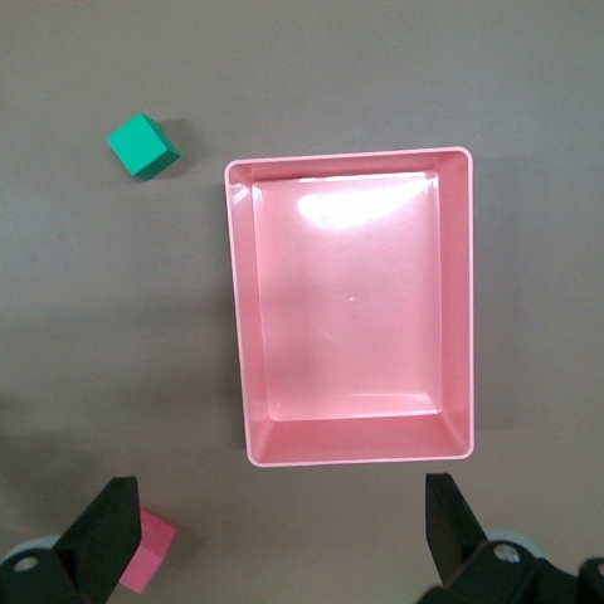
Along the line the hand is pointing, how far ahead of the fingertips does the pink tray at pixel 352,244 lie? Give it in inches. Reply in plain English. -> 16.9 inches ahead.
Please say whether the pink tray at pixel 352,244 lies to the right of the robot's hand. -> Yes
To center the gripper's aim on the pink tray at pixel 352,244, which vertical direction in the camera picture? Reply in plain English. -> Up, in its own frame.
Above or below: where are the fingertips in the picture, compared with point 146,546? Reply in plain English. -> The fingertips appear above point 146,546 in the picture.
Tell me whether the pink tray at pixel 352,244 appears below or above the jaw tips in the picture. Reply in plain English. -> The pink tray at pixel 352,244 appears above the jaw tips in the picture.
